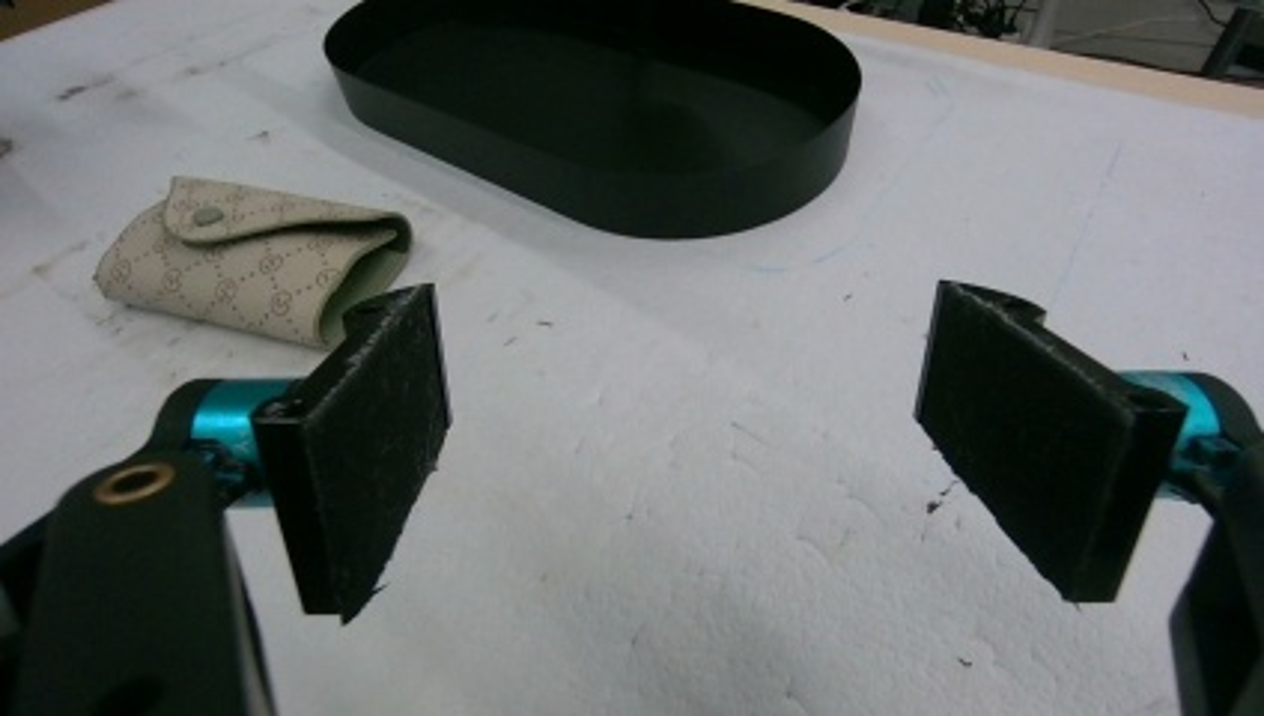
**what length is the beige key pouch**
Roughly 10.2 centimetres.

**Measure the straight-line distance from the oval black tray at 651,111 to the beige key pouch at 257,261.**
Straight line: 19.0 centimetres.

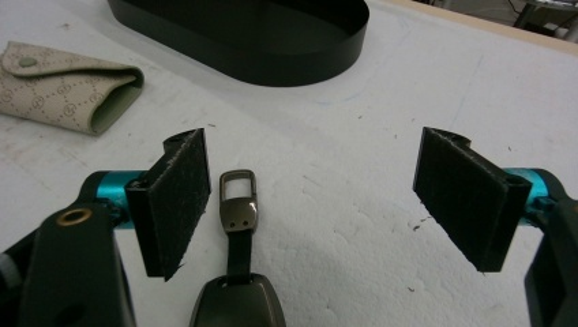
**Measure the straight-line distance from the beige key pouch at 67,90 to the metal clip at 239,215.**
Straight line: 15.0 centimetres.

